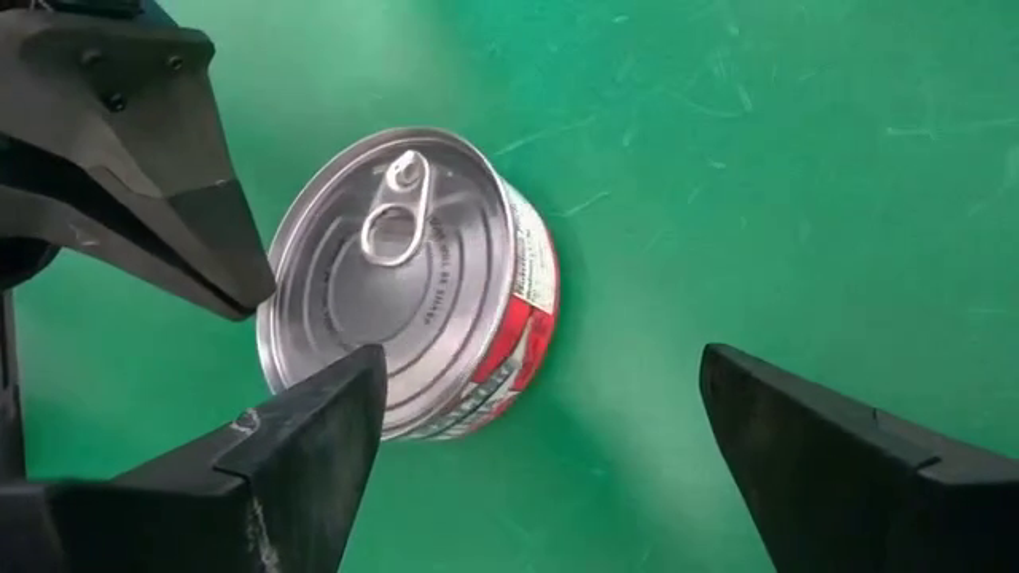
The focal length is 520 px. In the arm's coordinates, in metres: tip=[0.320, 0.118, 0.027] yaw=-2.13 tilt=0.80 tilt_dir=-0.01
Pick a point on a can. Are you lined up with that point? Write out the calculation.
Can: at (416, 265)
Where the gripper would land if lowered straight down: (605, 384)
Error right in the picture ≈ -0.040 m
Error up in the picture ≈ 0.030 m
Picture right, in the arm's axes = (cos(yaw), sin(yaw)) = (cos(-2.13), sin(-2.13)) = (-0.531, -0.848)
Picture up, in the arm's axes = (-sin(yaw), cos(yaw)) = (0.848, -0.531)
Move = error right × picture right + error up × picture up = -0.040 × (-0.531, -0.848) + 0.030 × (0.848, -0.531) = (0.047, 0.018) m
Target = tip + move = (0.320, 0.118) + (0.047, 0.018) = (0.367, 0.136) m
Distance to move = √(0.047² + 0.018²) = 0.050 m
Lined up (within 0.02 m)? 0.050 ≥ 0.02, so no
